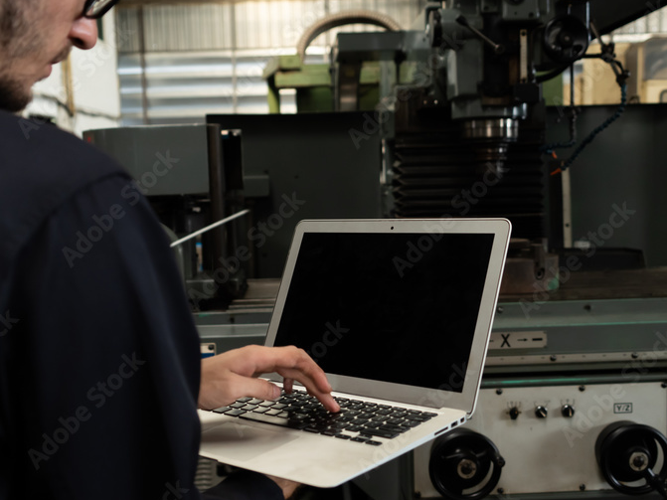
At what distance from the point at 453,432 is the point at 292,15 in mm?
5741

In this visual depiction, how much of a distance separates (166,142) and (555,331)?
0.73 metres

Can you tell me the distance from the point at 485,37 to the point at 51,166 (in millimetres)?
1157

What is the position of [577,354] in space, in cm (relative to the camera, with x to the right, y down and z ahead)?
(39, 17, 112)

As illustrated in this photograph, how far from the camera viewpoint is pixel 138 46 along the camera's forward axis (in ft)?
20.9

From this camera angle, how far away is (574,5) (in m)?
1.37

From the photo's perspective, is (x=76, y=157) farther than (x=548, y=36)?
No

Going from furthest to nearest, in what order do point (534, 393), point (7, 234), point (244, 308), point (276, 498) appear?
point (244, 308) → point (534, 393) → point (276, 498) → point (7, 234)

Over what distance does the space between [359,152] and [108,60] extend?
4383mm

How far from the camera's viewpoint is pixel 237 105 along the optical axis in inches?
251

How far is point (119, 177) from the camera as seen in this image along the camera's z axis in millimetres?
415

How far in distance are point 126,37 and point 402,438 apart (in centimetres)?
635

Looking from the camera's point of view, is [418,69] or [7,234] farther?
[418,69]

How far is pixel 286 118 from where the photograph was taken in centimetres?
244

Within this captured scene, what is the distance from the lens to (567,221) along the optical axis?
2553mm

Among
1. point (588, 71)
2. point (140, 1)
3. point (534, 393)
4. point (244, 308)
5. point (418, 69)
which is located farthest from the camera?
point (140, 1)

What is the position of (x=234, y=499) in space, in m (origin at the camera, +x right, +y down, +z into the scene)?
(-0.08, 0.21, 0.58)

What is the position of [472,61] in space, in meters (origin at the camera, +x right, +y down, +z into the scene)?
(0.28, -0.39, 1.43)

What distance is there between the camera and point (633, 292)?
4.26ft

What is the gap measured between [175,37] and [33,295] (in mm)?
6385

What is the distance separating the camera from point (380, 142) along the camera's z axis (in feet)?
8.02

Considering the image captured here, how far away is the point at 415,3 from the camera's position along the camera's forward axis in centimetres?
625

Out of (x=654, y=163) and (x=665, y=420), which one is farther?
(x=654, y=163)
